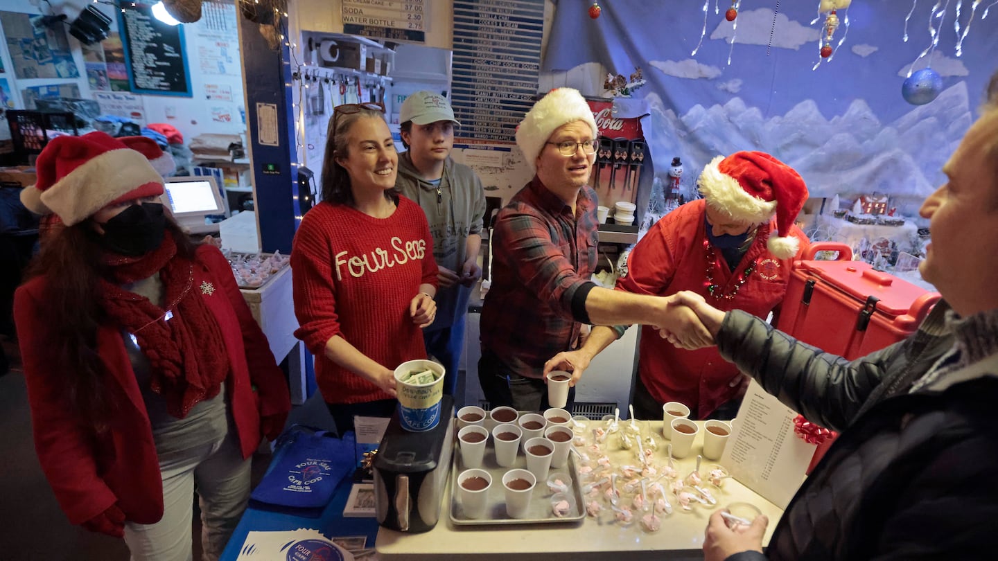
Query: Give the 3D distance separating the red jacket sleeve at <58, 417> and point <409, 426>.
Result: about 2.5 feet
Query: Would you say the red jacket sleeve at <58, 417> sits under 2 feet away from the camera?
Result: no
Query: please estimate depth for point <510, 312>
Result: about 5.4 feet
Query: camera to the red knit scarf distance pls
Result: about 4.5 feet
